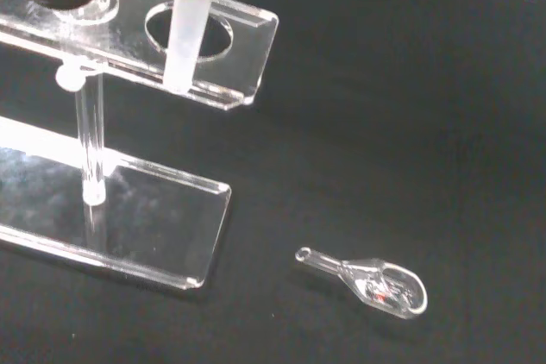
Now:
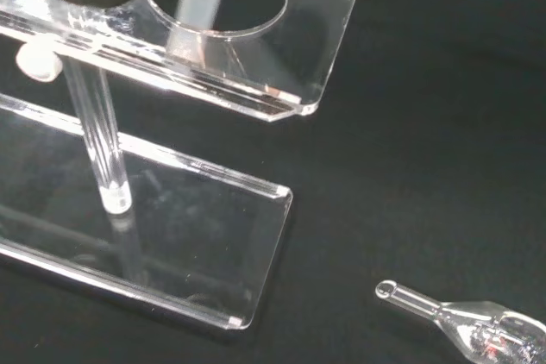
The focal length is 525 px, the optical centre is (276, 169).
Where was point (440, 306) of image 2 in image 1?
[341, 264]
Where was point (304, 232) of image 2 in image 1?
[241, 218]
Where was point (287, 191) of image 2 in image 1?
[227, 187]
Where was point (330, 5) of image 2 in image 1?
[257, 43]
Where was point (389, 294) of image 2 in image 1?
[305, 258]
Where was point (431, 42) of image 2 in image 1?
[334, 80]
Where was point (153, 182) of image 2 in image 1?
[122, 182]
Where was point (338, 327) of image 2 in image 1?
[269, 284]
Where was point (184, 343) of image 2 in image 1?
[152, 298]
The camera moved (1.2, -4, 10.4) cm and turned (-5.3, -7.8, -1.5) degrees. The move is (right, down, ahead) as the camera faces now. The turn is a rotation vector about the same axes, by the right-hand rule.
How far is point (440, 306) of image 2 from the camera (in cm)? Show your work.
In image 1: (341, 264)
Lens distortion: small
With the camera's turn undone = (341, 264) rotated by (5.3, 7.8, 1.5) degrees = (412, 219)
Parallax in y = 219 - 306 = -87 px
Pixels from centre = 219 - 169 = 50 px
Depth = (focal length * move down - pixels from centre * move ahead) / parallax = (525 * (-4) - 50 * 10.4) / (-87) = (-2100 - 520) / (-87) = -2620 / (-87) = 30.1 cm
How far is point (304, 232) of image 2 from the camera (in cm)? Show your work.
In image 1: (241, 218)
Lens distortion: small
With the camera's turn undone = (241, 218) rotated by (5.3, 7.8, 1.5) degrees = (312, 169)
Parallax in y = 169 - 232 = -63 px
Pixels from centre = 169 - 169 = 0 px
Depth = (focal length * move down - pixels from centre * move ahead) / parallax = (525 * (-4) - 0 * 10.4) / (-63) = (-2100 - 0) / (-63) = -2100 / (-63) = 33.3 cm
